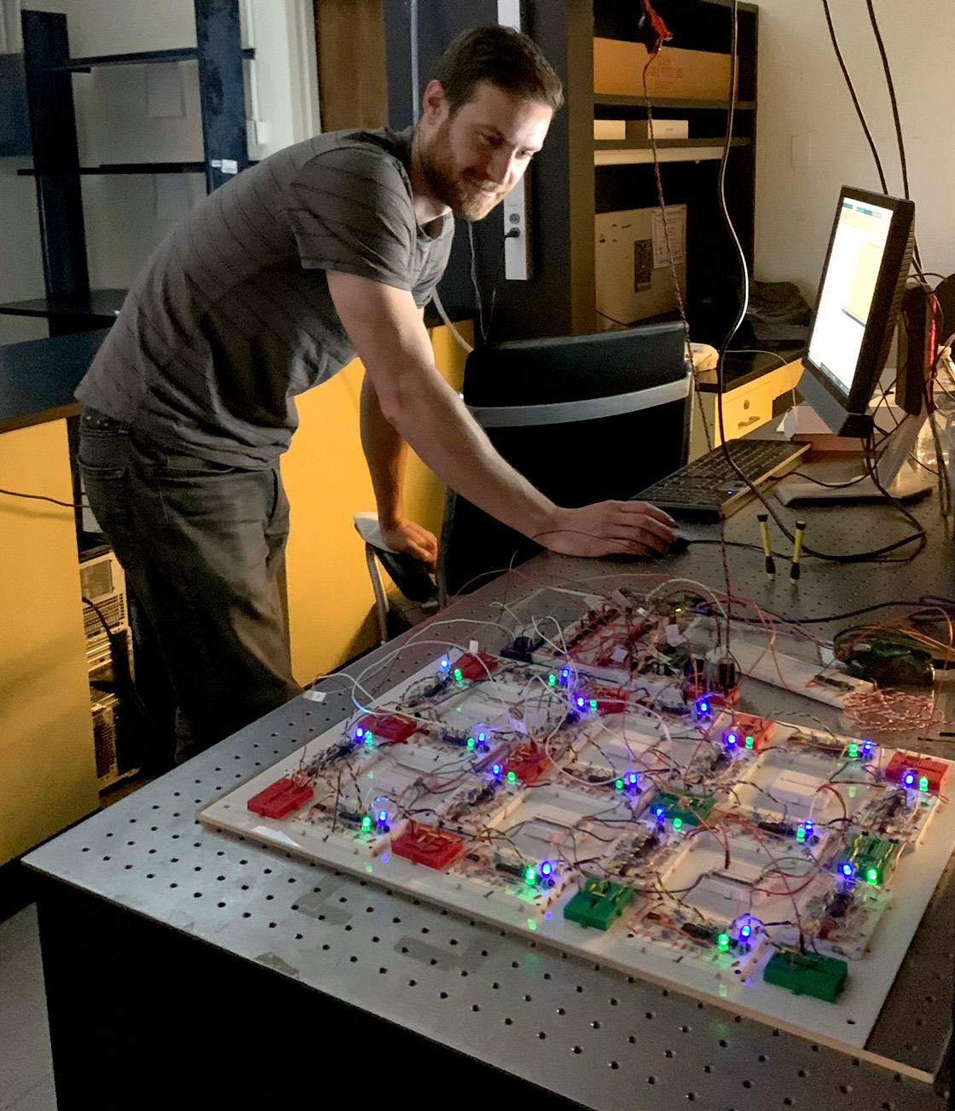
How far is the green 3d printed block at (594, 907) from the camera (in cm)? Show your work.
Edges: (619, 882), (582, 927)
Real size ≈ 4.1 cm
Size in pixels = √((619 - 582)² + (927 - 882)²) = 58 px
Focal length ≈ 1130 px
Depth = focal length · real size / size in pixels = 1130 · 4.1 / 58 = 79.9 cm
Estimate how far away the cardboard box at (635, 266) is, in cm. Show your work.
Edges: (639, 208), (639, 321)
Real size ≈ 35.4 cm
Size in pixels = 321 - 208 = 113 px
Depth = focal length · real size / size in pixels = 1130 · 35.4 / 113 = 354.0 cm
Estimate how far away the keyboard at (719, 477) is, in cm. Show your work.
Edges: (634, 498), (807, 445)
Real size ≈ 31.4 cm
Size in pixels = √((807 - 634)² + (498 - 445)²) = 181 px
Depth = focal length · real size / size in pixels = 1130 · 31.4 / 181 = 196.0 cm
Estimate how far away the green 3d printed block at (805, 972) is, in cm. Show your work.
Edges: (766, 964), (845, 982)
Real size ≈ 5.2 cm
Size in pixels = √((845 - 766)² + (982 - 964)²) = 81 px
Depth = focal length · real size / size in pixels = 1130 · 5.2 / 81 = 72.5 cm
